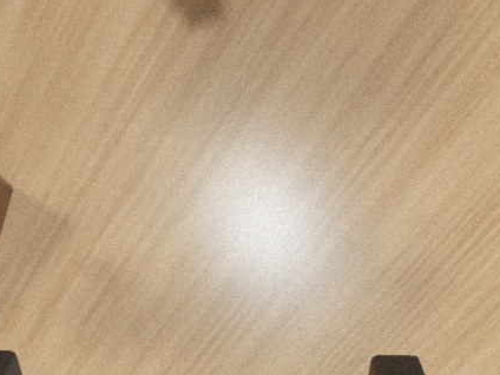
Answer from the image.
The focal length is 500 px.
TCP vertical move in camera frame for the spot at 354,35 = up
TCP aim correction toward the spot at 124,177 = 2.4 centimeters left; 1.5 centimeters up
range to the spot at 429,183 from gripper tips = 10.5 centimeters
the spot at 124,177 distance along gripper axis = 5.3 centimeters
